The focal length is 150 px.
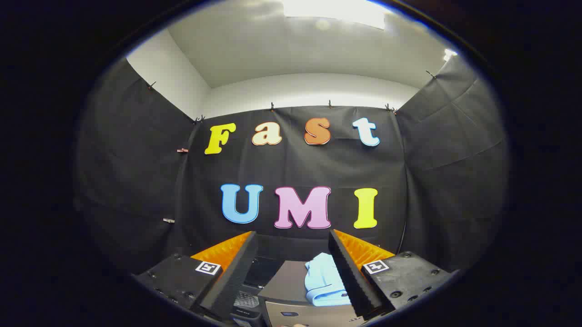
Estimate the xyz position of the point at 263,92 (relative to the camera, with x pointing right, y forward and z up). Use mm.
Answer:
(-379, 1505, 1043)

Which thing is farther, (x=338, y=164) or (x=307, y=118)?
(x=307, y=118)

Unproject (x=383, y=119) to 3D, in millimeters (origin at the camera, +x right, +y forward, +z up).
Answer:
(740, 1033, 484)

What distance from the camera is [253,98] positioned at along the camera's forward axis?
1.48 metres

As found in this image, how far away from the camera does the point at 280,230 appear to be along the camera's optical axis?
845 mm

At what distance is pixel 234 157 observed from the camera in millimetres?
1072

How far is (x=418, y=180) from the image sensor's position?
732 millimetres

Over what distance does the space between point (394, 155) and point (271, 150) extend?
3.001 feet

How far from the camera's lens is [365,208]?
0.82m

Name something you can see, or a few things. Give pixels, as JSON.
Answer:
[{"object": "bright ceiling light", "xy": [336, 12]}, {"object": "washing machine", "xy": [291, 281]}]

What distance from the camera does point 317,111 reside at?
1143mm

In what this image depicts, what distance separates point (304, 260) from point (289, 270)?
1.366ft

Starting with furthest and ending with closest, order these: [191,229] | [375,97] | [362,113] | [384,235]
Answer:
[375,97]
[362,113]
[191,229]
[384,235]

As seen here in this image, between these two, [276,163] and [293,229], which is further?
[276,163]

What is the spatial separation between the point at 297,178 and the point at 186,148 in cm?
111.9

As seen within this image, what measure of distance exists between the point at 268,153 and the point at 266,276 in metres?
1.00

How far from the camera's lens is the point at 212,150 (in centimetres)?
112.6

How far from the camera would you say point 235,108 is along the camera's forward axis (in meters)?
1.44
